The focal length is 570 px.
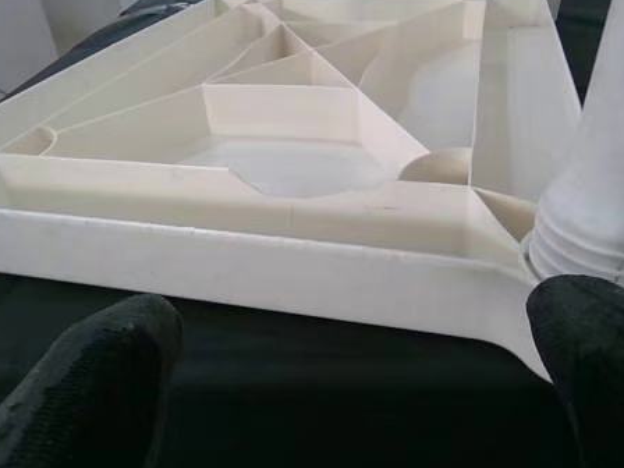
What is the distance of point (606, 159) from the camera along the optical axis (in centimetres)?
16.4

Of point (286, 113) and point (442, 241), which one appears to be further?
point (286, 113)

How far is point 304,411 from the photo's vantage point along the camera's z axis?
208 millimetres

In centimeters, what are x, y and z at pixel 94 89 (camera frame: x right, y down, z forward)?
(-15.5, -10.2, 40.8)

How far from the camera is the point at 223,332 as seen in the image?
231mm

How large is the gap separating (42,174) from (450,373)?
22.5 cm

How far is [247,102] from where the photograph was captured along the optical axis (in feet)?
1.230

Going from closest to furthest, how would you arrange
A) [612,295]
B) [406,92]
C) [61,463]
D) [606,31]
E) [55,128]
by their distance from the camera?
[61,463], [612,295], [606,31], [55,128], [406,92]

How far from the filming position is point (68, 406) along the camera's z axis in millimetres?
66

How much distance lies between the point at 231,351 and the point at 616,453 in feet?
0.547

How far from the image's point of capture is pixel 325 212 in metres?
0.261

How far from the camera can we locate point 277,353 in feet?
0.722

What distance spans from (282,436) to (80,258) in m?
0.118

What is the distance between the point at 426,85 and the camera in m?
0.452

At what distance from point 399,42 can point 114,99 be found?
0.237 metres

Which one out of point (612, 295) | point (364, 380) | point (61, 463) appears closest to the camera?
point (61, 463)

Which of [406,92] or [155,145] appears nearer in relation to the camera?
[155,145]

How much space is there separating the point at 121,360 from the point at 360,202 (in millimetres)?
190

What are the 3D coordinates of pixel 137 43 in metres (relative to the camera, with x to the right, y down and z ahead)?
(-0.148, -0.161, 0.488)

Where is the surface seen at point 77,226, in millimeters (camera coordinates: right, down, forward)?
(-101, -3, 246)

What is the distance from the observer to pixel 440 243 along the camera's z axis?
0.814 ft

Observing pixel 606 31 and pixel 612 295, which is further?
pixel 606 31

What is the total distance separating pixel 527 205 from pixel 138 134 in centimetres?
23.8
